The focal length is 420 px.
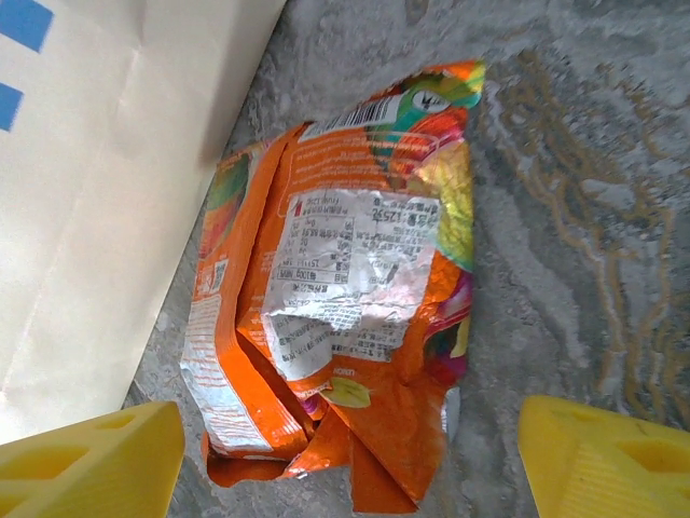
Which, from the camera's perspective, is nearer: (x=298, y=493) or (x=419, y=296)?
(x=419, y=296)

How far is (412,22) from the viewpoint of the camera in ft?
0.58

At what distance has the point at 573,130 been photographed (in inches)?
5.76

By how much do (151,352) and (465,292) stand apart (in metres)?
0.17

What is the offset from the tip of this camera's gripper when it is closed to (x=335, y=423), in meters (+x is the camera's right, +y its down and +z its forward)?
(-0.005, 0.018, 0.043)

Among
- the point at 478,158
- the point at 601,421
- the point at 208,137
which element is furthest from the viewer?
the point at 208,137

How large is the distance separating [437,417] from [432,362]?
0.02m

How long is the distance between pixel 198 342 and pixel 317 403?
0.05 meters

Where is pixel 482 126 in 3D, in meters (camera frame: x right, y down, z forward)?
(0.052, -0.051, 0.160)

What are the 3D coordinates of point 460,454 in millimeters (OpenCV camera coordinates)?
(41, 70, 150)

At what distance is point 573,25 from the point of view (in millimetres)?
150

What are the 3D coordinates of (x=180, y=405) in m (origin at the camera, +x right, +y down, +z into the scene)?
(-0.083, 0.072, 0.208)

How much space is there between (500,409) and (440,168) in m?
0.09

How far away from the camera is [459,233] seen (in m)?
0.13

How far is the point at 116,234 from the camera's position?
0.17 m

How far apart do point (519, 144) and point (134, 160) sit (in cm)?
14.6

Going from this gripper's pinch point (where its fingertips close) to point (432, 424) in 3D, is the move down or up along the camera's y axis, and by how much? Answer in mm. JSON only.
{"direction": "down", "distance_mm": 19}

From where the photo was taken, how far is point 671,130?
5.28 inches

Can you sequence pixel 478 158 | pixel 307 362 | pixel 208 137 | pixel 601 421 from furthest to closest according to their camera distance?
pixel 208 137, pixel 478 158, pixel 307 362, pixel 601 421

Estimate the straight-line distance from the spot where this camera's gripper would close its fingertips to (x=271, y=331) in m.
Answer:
0.04

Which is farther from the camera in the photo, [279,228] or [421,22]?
[421,22]

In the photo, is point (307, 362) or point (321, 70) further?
point (321, 70)

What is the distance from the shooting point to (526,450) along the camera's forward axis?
91mm

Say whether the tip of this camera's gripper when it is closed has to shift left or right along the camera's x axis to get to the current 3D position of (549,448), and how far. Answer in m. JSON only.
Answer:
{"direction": "right", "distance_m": 0.038}

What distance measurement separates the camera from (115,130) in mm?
150

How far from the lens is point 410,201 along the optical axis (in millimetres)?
119

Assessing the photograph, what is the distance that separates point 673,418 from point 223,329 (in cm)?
13.9
